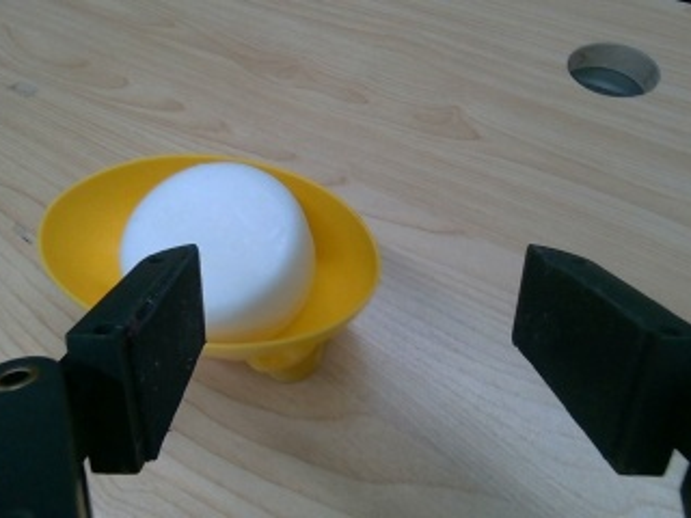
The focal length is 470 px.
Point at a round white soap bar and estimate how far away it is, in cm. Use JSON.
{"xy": [221, 206], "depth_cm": 15.8}
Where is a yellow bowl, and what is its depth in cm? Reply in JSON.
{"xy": [87, 214], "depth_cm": 18.4}
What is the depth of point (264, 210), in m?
0.156
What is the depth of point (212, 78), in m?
0.298
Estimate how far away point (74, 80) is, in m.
0.308
